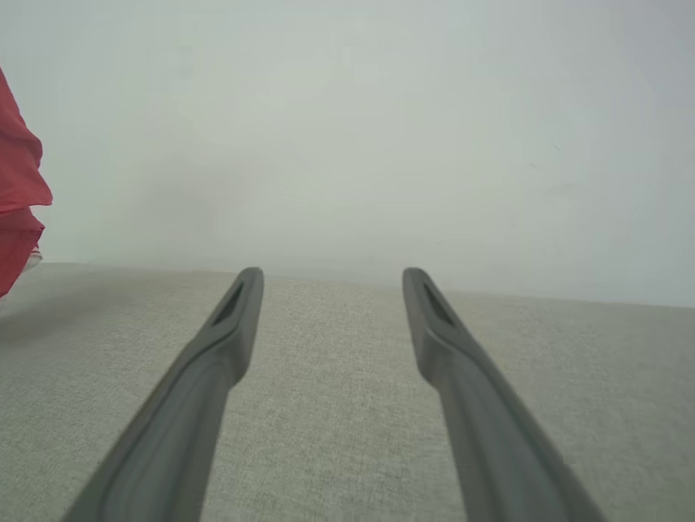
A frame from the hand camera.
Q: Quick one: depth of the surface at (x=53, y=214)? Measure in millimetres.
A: 710 mm
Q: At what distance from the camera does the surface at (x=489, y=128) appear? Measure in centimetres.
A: 47.2 cm
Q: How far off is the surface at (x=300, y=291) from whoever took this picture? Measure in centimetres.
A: 39.3 cm
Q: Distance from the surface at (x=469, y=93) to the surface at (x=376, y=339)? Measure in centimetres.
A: 35.1 cm
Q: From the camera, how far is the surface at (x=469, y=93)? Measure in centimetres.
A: 45.9 cm
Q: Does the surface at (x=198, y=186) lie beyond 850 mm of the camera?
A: No
